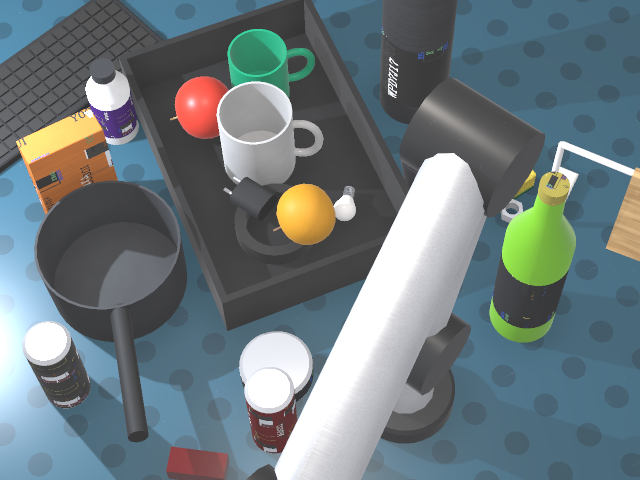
Question: Could you check which is nearer to the camera, the can located at (56, 364) or pixel (426, 290)?
Answer: pixel (426, 290)

Question: Could you check which is nearer to the camera, pixel (182, 142) or the block located at (197, 464)?
Answer: the block located at (197, 464)

Question: How much distance separates the camera from pixel (229, 252)? Roughly is fine.
Answer: around 5 feet

Question: Depth reading at pixel (33, 426)? Roughly is fine.
Answer: around 5 feet

Question: How far is the mug located at (259, 122) from me, looking through this camera? Roughly is fine.
Answer: around 6 feet

